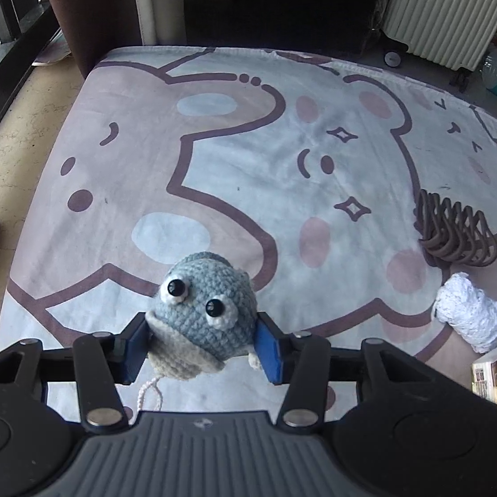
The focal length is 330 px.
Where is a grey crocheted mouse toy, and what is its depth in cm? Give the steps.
Position in the image: (201, 319)
Endpoints: (146, 319), (256, 311)
Size in pixels = √((256 - 146)² + (319 - 311)²) = 110 px
Physical size ≈ 4.6 cm
Distance = focal length · physical size / size in pixels = 330 · 4.6 / 110 = 13.8 cm
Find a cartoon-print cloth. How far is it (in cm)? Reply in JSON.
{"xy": [291, 166], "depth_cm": 30.7}
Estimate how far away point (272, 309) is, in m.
0.24
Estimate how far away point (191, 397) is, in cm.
21.7
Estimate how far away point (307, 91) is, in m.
0.36
